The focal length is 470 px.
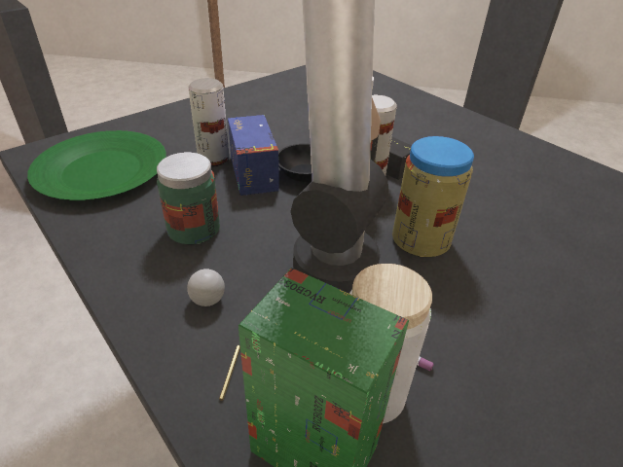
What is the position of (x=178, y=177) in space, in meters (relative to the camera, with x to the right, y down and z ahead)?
(-0.161, -0.068, 0.562)

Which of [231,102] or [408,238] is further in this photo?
[231,102]

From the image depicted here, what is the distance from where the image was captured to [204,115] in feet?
2.356

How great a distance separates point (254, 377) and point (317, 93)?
25.7cm

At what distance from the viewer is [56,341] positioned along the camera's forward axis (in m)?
1.411

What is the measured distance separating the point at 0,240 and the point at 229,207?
4.958 feet

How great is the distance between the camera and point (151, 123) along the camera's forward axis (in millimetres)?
897

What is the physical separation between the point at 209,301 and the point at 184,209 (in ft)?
0.424

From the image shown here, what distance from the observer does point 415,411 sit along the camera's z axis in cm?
45.6

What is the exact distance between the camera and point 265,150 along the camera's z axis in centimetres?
68.3

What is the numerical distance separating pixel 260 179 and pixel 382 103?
8.18 inches

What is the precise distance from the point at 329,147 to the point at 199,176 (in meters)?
0.187

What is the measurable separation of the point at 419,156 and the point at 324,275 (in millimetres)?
176

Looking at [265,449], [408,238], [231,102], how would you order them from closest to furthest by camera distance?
[265,449], [408,238], [231,102]

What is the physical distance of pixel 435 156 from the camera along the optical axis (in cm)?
55.2

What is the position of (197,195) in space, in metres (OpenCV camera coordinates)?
(-0.142, -0.048, 0.577)

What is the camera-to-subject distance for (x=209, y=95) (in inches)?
27.58

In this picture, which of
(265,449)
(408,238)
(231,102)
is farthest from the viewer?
(231,102)

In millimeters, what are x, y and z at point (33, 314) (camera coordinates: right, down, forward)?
(-902, 264, 1488)

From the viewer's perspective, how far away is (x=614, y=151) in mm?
2438

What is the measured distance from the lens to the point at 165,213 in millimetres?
601
